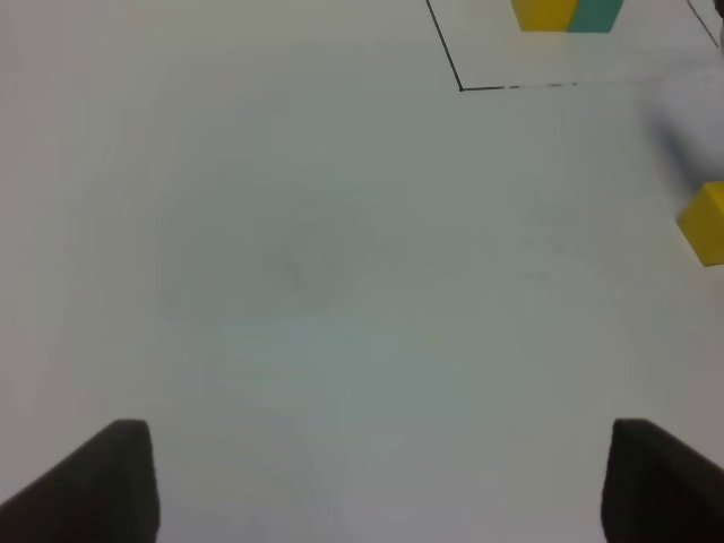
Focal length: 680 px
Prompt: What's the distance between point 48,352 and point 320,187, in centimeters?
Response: 18.7 cm.

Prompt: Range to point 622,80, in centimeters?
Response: 53.3 cm.

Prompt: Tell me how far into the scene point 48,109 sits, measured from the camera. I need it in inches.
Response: 18.0 in.

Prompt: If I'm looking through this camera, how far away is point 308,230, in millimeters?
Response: 425 mm.

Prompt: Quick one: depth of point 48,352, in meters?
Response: 0.361 m.

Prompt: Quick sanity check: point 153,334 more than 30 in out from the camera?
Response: No.

